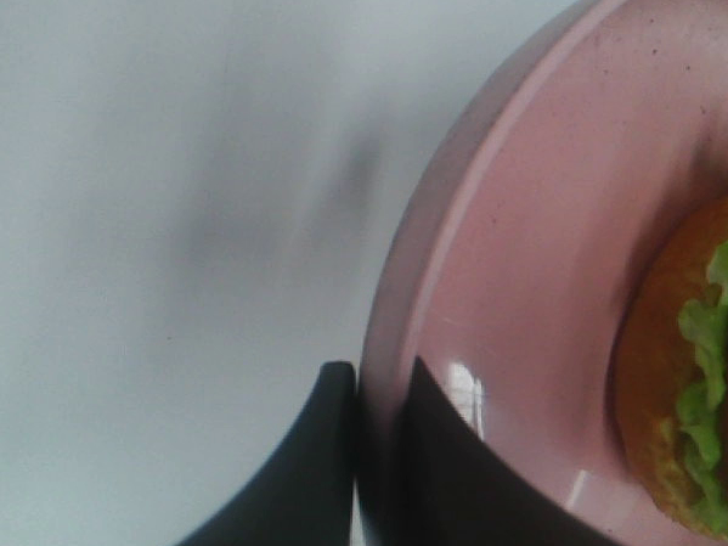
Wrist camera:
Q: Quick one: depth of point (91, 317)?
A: 20.7 centimeters
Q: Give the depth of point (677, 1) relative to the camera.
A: 12.1 centimeters
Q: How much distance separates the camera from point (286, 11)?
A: 23.9 centimeters
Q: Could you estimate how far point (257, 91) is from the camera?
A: 23.4 centimeters
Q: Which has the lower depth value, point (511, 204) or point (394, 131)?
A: Point (511, 204)
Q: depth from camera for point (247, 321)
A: 23.8 centimeters
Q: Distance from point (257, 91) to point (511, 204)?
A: 14.4 centimeters
